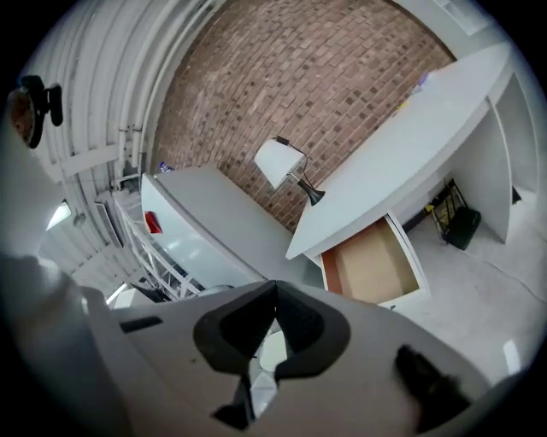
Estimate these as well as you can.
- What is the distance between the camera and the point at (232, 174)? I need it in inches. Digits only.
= 40.5
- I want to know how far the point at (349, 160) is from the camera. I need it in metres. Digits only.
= 0.635
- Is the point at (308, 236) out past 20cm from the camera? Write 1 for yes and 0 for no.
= 1
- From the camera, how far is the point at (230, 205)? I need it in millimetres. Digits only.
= 793
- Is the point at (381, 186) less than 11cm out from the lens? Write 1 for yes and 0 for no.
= 0
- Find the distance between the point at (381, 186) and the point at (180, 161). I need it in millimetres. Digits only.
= 1632
